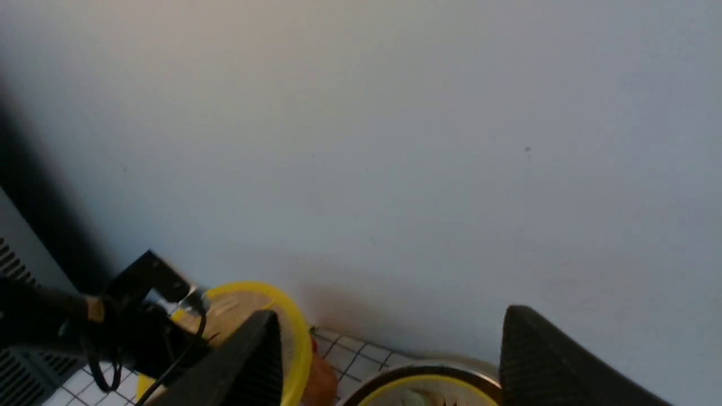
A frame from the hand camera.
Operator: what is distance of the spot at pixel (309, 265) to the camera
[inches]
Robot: 30.7 inches
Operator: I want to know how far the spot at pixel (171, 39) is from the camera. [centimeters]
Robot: 62.6 centimeters
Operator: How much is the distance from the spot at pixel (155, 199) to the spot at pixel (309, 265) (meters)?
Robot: 0.324 meters
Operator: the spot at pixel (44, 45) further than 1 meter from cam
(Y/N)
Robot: N
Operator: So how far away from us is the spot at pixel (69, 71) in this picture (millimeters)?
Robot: 786 millimeters
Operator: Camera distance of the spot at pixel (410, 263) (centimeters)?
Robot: 65.6 centimeters
